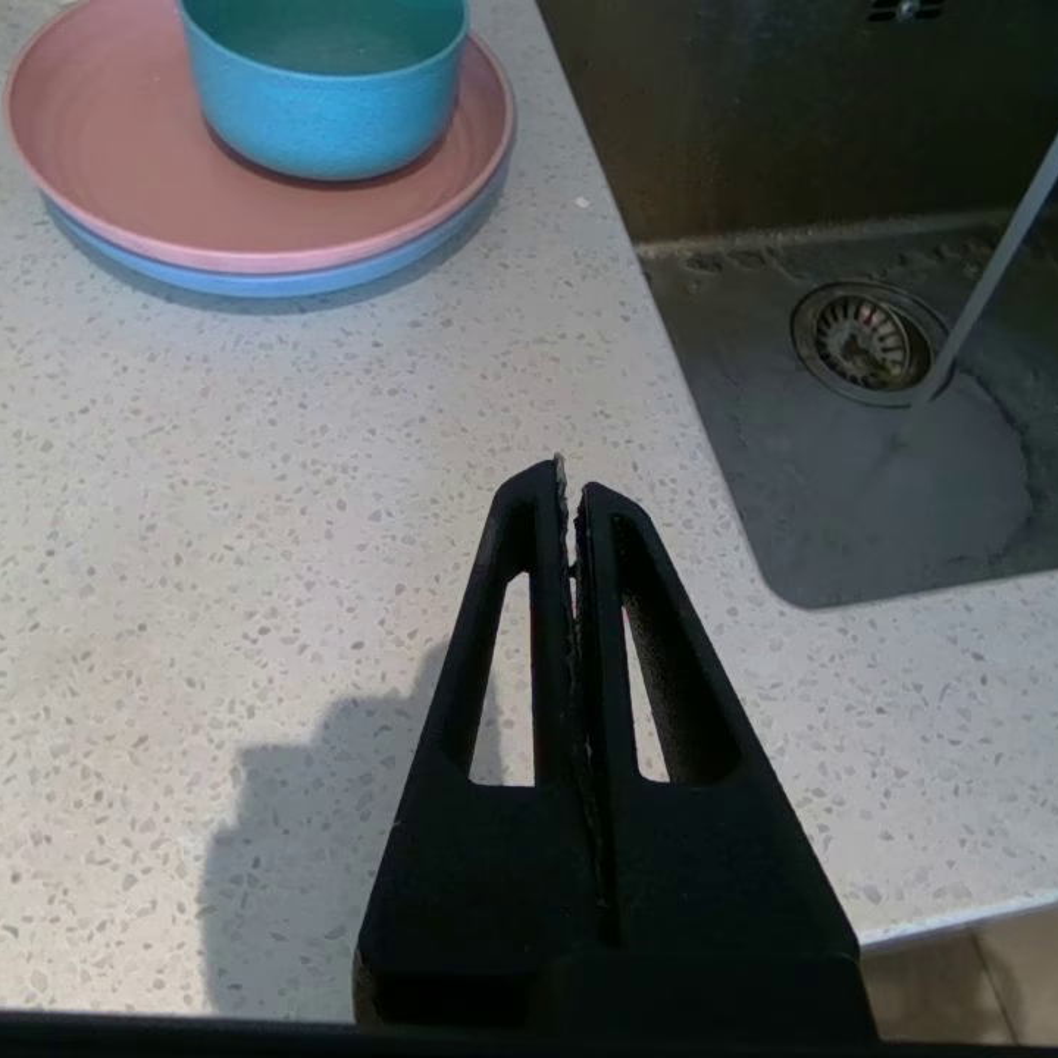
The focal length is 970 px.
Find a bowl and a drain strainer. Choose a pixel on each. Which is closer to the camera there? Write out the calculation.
Bowl: pixel (293, 119), depth ≈ 33.8 cm
Drain strainer: pixel (867, 332), depth ≈ 65.8 cm
Depths: 33.8 < 65.8
Answer: bowl
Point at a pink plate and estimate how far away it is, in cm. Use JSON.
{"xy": [130, 163], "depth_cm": 35.9}
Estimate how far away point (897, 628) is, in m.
0.29
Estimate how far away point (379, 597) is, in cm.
27.9
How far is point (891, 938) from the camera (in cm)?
24.5
